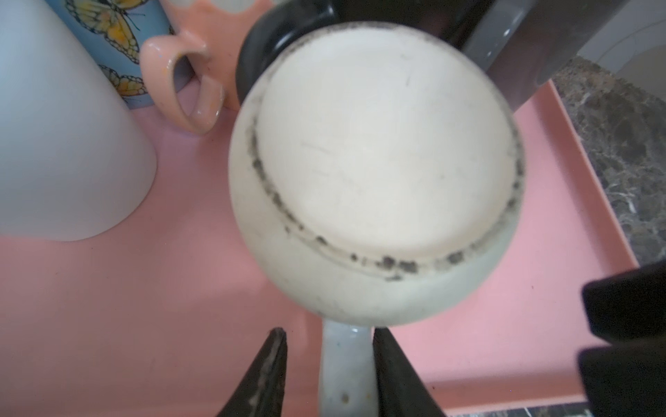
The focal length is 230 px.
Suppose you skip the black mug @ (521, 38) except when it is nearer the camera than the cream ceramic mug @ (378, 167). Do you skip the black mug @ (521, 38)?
Yes.

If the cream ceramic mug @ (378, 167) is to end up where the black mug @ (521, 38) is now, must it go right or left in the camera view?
Right.

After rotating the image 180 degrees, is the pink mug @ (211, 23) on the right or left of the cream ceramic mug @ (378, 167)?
Right.

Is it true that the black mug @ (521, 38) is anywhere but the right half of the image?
No.

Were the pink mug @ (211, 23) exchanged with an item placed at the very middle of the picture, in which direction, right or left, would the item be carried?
Left.

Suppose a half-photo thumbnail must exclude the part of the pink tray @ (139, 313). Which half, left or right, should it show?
Right.

